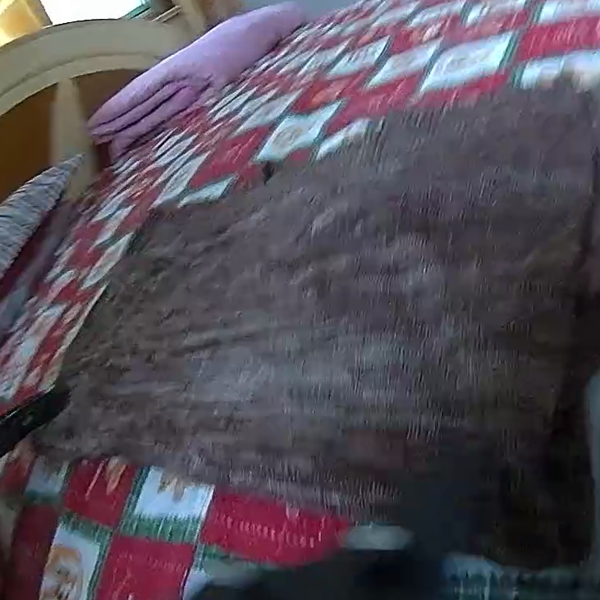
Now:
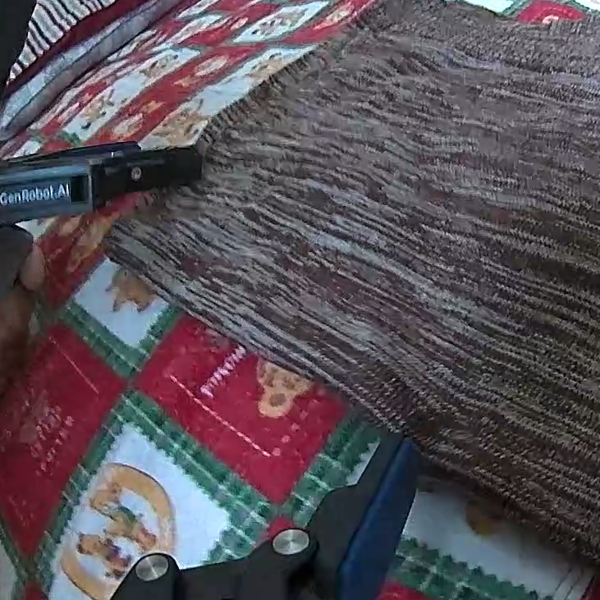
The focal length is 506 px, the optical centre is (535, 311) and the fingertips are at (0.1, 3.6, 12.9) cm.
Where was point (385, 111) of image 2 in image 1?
[144, 303]
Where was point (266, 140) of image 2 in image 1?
[94, 350]
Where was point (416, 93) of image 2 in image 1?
[159, 283]
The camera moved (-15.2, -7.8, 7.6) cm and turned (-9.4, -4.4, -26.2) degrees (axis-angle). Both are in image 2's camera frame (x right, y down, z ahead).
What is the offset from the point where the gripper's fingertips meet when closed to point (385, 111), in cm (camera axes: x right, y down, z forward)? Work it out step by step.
Same point in image 1: (144, 303)
Lens distortion: too large to triangulate
Depth ≈ 22.0 cm
Right of the camera ≈ -7.2 cm
Down from the camera ≈ -9.5 cm
From the fingertips = (right, down, depth) - fingertips = (-7.2, -9.5, 22.0) - (0.1, 3.6, 12.9) = (-7.3, -13.1, 9.1) cm
Between the fingers? no
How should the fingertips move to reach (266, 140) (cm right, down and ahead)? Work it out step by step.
Same point in image 1: (94, 350)
Lens distortion: too large to triangulate
Depth ≈ 21.2 cm
Right of the camera ≈ -13.2 cm
Down from the camera ≈ -8.3 cm
From the fingertips = (right, down, depth) - fingertips = (-13.2, -8.3, 21.2) - (0.1, 3.6, 12.9) = (-13.3, -11.9, 8.3) cm
Between the fingers? no
